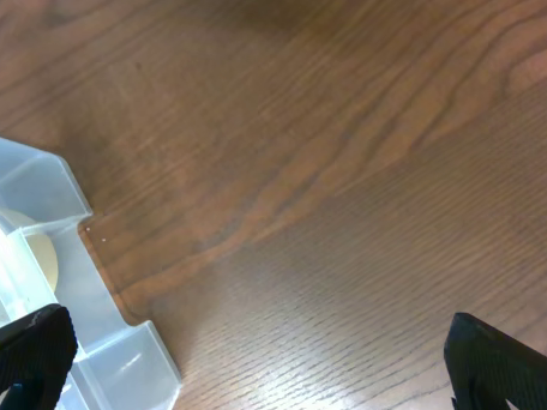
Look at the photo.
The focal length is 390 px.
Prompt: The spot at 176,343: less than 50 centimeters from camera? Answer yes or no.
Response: Yes

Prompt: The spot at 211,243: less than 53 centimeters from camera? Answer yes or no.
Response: Yes

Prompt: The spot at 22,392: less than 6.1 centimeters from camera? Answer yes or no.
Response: No

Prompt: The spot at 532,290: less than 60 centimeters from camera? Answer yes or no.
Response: Yes

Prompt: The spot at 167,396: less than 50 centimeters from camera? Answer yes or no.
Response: Yes

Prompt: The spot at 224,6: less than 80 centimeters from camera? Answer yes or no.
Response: Yes

